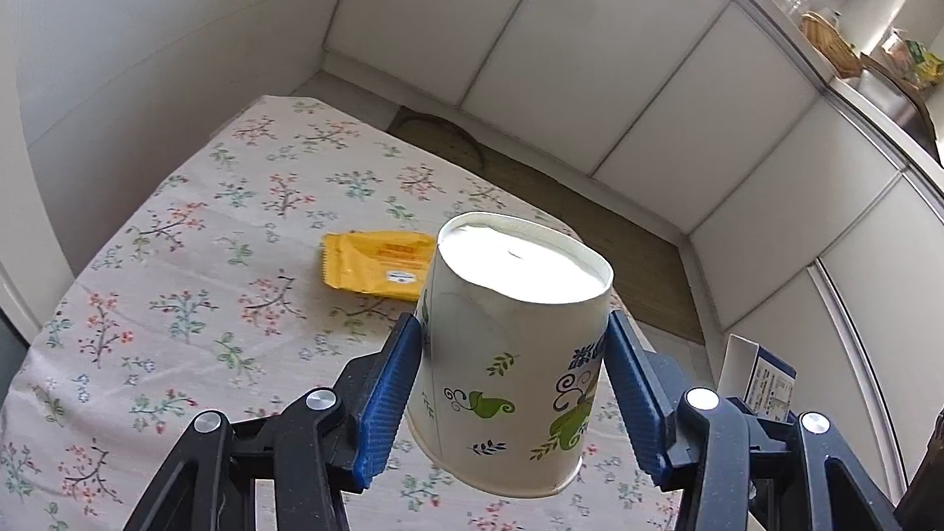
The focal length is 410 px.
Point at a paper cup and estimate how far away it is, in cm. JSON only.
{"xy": [512, 310], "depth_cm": 9.2}
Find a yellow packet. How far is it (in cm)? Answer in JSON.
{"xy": [366, 262], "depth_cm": 32.3}
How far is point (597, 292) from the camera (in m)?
0.101
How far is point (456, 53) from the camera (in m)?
0.889
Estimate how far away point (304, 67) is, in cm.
83.4
